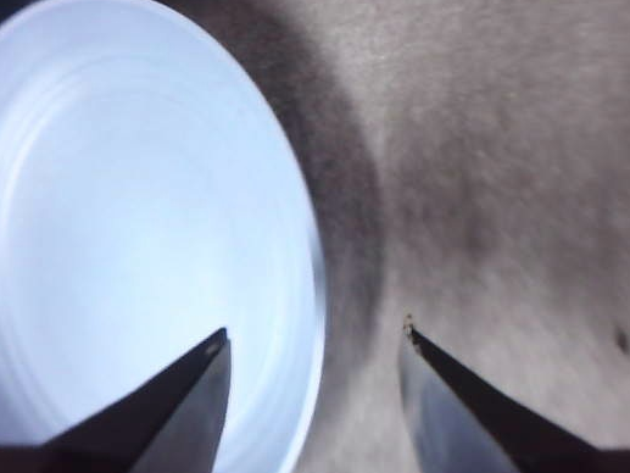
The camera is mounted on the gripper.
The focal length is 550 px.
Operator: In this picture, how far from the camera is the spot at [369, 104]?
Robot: Around 16.9cm.
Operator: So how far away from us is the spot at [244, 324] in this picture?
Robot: Around 18.9cm.
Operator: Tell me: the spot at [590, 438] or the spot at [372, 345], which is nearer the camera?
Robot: The spot at [590, 438].
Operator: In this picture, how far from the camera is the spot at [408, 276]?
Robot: Around 16.7cm.
